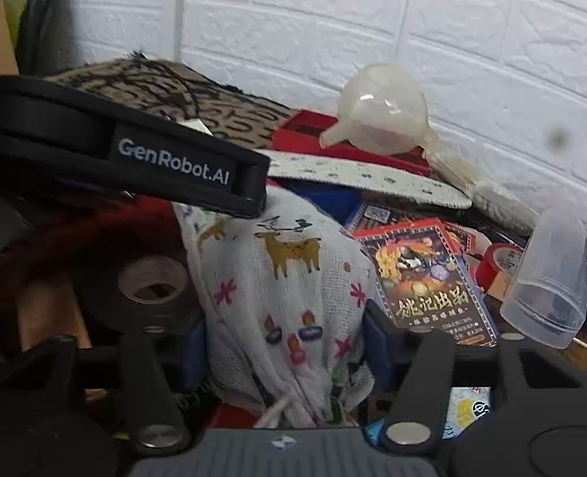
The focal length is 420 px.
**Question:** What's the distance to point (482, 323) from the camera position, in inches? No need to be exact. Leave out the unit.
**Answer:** 8

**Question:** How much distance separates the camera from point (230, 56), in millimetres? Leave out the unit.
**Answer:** 484

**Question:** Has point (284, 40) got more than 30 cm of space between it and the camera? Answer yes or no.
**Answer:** yes

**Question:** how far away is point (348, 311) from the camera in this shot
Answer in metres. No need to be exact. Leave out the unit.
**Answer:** 0.12

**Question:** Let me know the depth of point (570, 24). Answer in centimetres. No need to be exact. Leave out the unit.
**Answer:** 26

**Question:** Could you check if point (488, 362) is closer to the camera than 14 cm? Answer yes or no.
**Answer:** yes

